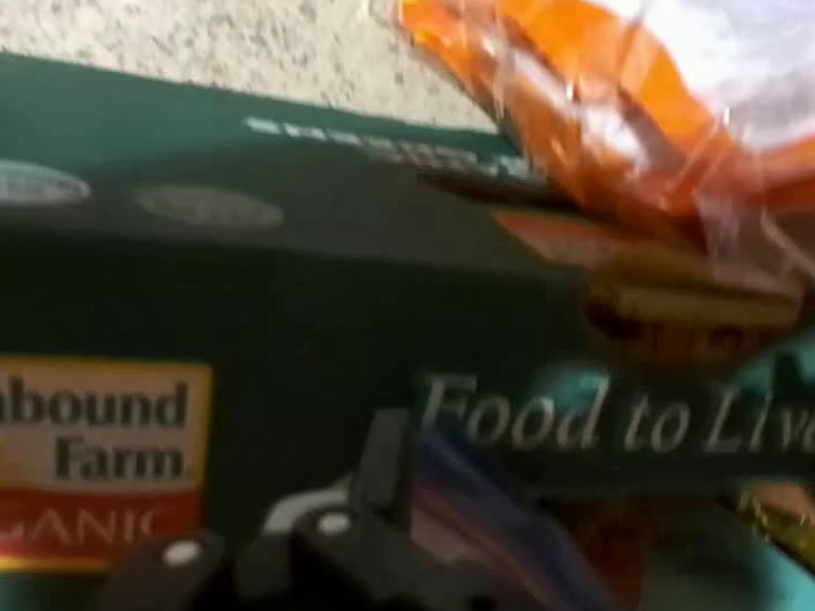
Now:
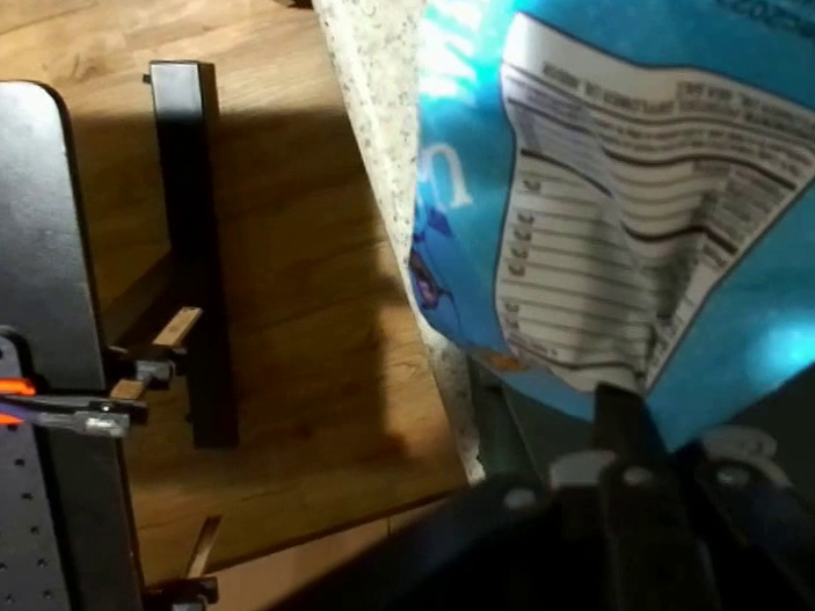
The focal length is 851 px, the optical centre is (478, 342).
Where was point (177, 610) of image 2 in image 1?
out of view
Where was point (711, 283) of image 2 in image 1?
moved
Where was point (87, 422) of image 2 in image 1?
out of view
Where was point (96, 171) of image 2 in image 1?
out of view
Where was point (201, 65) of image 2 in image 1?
out of view
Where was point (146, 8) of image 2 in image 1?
out of view
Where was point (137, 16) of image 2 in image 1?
out of view
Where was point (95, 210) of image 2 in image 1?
out of view
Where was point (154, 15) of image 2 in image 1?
out of view
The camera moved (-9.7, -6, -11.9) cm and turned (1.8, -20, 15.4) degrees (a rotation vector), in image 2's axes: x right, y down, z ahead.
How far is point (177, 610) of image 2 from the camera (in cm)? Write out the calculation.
Same point in image 1: out of view, so can't triangulate
Depth ≈ 69.6 cm
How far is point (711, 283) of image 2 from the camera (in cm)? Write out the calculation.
Same point in image 1: it moved, so can't triangulate
Depth ≈ 13.8 cm
